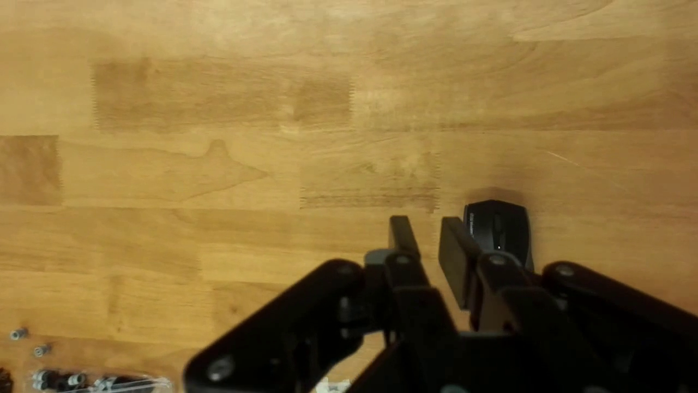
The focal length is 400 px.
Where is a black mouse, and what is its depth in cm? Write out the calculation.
Pixel: (495, 219)
Opposite edges: (464, 211), (531, 240)
Span in the image = sqrt((531 - 464)**2 + (240 - 211)**2) = 73 px
Real span ~ 6.2 cm
Distance = focal length * real span / span in the image = 400 * 6.2 / 73 = 34.0 cm
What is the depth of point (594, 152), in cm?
35.4
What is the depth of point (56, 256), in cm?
45.9
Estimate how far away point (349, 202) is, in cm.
39.6
